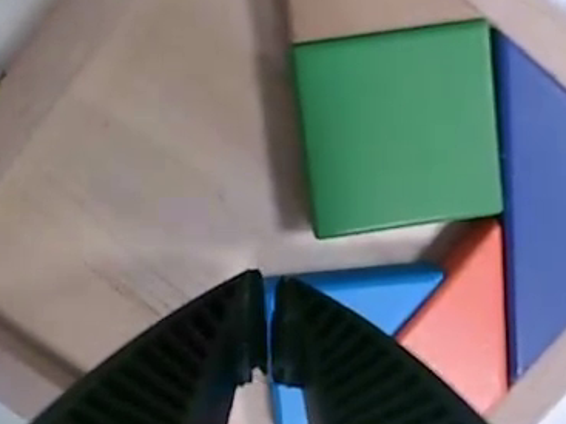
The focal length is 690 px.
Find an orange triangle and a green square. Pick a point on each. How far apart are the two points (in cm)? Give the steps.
Orange triangle: pixel (469, 313), depth ≈ 13.0 cm
Green square: pixel (397, 127), depth ≈ 12.3 cm
Offset across the image ≈ 3.7 cm
Depth offset = 13.0 - 12.3 = 0.7 cm
Total distance = √(offset across the image² + depth offset²) = √(3.7² + 0.7²) = 3.8 cm
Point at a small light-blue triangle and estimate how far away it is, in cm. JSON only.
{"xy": [381, 296], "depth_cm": 12.9}
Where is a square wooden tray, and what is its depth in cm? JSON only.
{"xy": [54, 59], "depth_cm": 12.4}
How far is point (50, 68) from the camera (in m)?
0.124
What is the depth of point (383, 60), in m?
0.120
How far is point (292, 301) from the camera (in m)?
0.117
